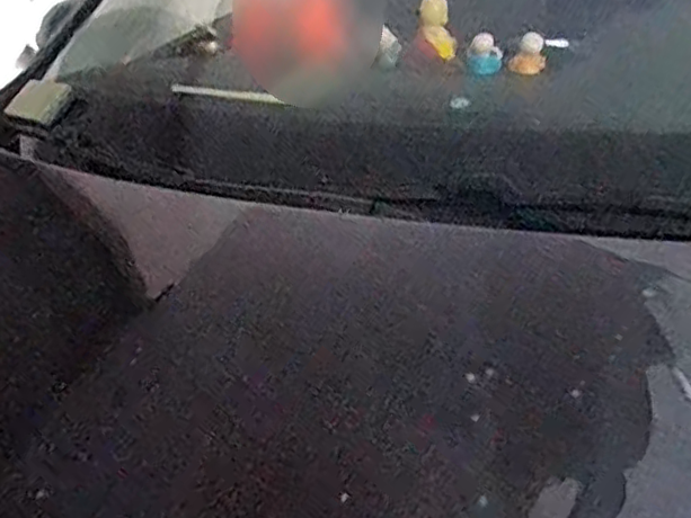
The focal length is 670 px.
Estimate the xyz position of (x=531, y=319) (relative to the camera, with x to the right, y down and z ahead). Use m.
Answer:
(0.124, 0.040, 0.450)

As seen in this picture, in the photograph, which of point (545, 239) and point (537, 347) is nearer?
point (537, 347)

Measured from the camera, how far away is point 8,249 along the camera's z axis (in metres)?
0.726

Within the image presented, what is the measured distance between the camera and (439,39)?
85.2cm

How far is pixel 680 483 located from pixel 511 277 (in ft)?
0.613

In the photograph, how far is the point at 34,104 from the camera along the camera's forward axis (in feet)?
3.650

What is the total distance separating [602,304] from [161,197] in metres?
0.469

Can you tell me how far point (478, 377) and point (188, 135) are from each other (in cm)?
59.2

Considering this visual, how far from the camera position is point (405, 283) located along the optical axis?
20.06 inches

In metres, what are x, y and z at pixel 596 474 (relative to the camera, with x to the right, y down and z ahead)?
(0.132, 0.114, 0.355)

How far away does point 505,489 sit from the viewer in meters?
0.358

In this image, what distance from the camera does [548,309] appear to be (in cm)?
45.6

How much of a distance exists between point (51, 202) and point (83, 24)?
0.611m

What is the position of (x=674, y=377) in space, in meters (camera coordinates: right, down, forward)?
(0.193, 0.070, 0.396)

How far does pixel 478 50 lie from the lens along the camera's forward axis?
83.4 centimetres

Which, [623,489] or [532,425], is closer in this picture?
[623,489]

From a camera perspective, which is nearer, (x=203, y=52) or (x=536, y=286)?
(x=536, y=286)

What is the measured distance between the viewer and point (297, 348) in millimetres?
512

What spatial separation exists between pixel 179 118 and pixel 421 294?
540 millimetres

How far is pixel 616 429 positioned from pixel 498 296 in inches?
5.10

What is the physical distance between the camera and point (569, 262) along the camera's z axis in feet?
1.631

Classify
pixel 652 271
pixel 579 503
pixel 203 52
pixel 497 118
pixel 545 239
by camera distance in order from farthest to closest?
pixel 203 52 > pixel 497 118 > pixel 545 239 > pixel 652 271 > pixel 579 503

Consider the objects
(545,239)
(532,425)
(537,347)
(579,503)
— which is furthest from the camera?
(545,239)
